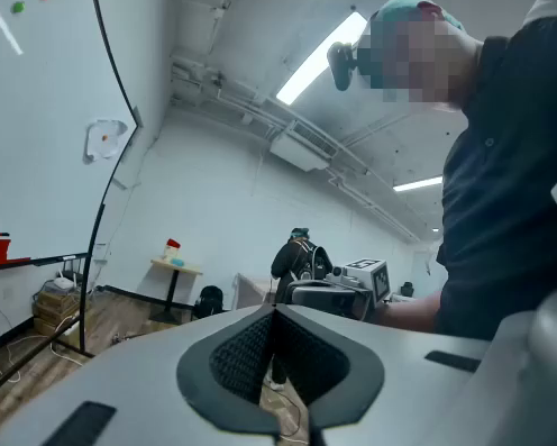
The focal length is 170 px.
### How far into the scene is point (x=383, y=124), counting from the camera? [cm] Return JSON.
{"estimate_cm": 213.8}

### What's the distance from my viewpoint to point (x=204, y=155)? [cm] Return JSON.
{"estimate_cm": 240.2}

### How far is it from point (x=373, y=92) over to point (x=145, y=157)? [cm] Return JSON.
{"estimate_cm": 326.6}

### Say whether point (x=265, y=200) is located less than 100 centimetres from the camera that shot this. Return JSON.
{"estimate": false}

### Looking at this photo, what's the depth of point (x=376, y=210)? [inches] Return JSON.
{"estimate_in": 155.3}

